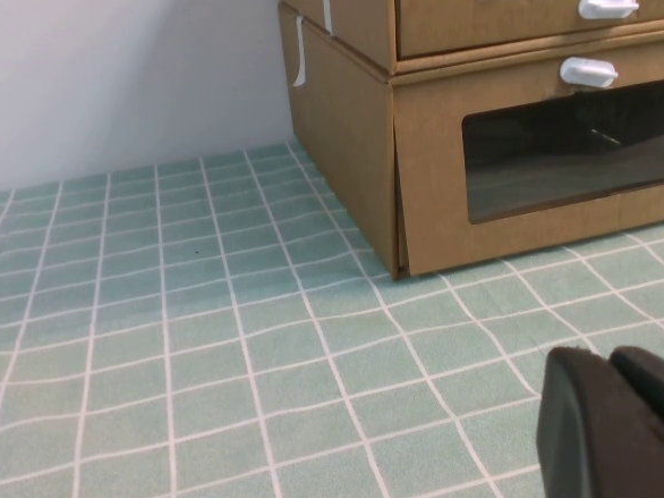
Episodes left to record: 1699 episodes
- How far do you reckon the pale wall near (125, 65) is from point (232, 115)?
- 4.4 in
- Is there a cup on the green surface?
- No, there is no cup on the green surface.
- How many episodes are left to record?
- 1699 episodes
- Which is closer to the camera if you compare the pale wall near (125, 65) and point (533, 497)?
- Point (533, 497)
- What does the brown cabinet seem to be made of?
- It seems to be made of cardboard or thin brown board.
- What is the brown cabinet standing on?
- The brown cabinet is standing on a pale green surface with a grid of white lines.
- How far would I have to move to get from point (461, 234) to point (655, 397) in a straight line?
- 14.4 in
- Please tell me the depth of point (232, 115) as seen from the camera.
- 27.9 in
